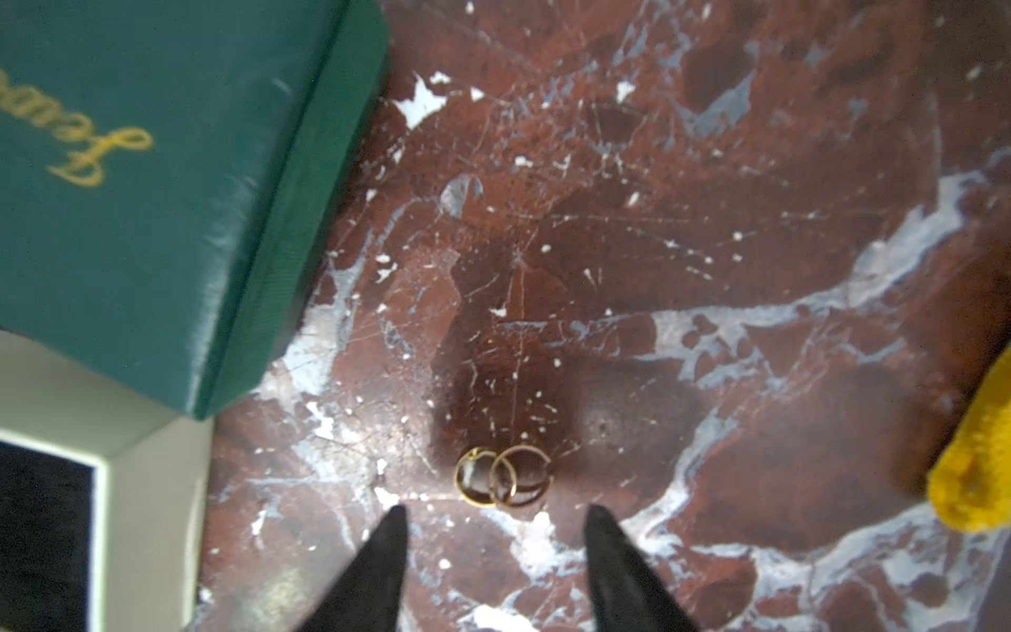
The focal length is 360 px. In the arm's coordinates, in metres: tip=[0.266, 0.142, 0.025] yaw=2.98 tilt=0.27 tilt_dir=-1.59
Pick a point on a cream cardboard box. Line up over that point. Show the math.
Cream cardboard box: pixel (103, 459)
Where the gripper would land: (498, 476)
Offset right in the picture ≈ -0.086 m
Offset up in the picture ≈ 0.024 m
Picture right, in the arm's axes = (cos(yaw), sin(yaw)) = (cos(2.98), sin(2.98)) = (-0.987, 0.161)
Picture up, in the arm's axes = (-sin(yaw), cos(yaw)) = (-0.161, -0.987)
Move = offset right * picture right + offset up * picture up = -0.086 * (-0.987, 0.161) + 0.024 * (-0.161, -0.987) = (0.081, -0.038) m
New position = tip + move = (0.266, 0.142) + (0.081, -0.038) = (0.347, 0.104) m
Distance to move = sqrt(0.081^2 + (-0.038)^2) = 0.089 m
Already lined up (within 0.02 m)? 0.089 >= 0.02, so no
